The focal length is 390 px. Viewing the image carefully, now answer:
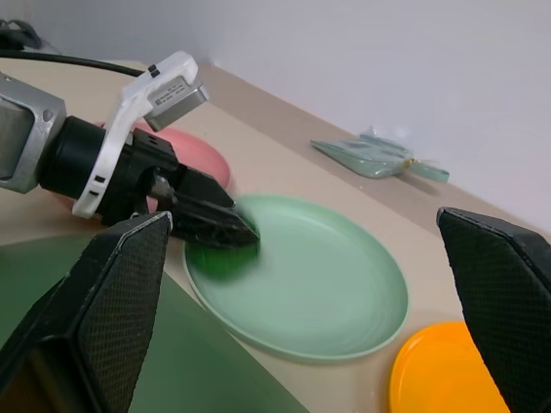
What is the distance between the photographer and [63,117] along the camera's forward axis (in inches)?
8.81

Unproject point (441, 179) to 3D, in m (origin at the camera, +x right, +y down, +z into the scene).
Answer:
(0.245, -0.040, 0.577)

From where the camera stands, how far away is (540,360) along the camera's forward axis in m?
0.066

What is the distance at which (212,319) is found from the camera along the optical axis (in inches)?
10.72

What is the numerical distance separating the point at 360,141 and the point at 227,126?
21.6 cm

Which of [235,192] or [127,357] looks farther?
[235,192]

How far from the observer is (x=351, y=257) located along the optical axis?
1.213 ft

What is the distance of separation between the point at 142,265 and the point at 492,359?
0.244 ft

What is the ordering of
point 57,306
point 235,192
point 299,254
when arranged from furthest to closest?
point 235,192 → point 299,254 → point 57,306

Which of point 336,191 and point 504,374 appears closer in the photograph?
point 504,374

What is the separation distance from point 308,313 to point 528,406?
9.28 inches

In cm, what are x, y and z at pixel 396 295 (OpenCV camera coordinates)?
(9.9, 7.4, 32.1)

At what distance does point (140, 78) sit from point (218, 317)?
0.163 m

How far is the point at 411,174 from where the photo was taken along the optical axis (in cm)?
61.8

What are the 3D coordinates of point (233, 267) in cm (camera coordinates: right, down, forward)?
(-3.4, 5.0, 31.6)

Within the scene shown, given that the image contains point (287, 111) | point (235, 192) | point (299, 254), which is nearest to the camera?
point (299, 254)

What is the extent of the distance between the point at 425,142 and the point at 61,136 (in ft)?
1.858

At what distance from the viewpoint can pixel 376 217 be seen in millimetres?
468

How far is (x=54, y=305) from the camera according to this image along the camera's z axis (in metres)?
0.059

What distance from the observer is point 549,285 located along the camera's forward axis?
0.064m

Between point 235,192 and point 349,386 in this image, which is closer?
point 349,386

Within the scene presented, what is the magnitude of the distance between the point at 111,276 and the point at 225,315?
22.0 cm

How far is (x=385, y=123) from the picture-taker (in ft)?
2.204
